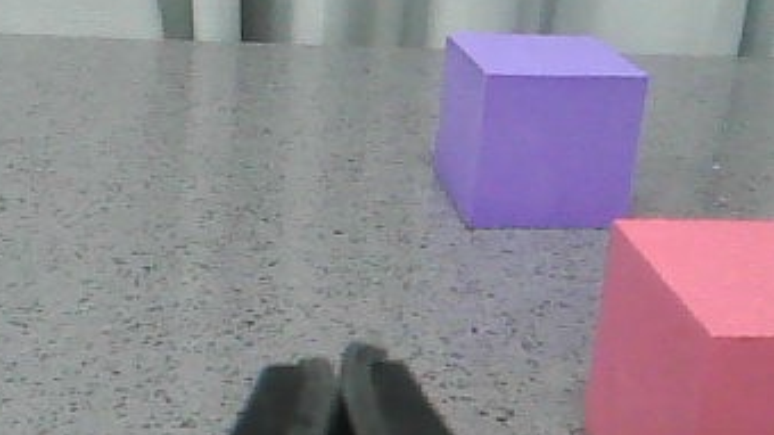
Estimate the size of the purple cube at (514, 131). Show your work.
Actual size ≈ 7.8 cm
Edges: (441, 128), (638, 136)
Apparent size = sqrt((638 - 441)^2 + (136 - 128)^2) = 197 px
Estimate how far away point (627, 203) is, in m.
0.418
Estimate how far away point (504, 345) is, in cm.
33.1
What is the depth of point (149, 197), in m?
0.425
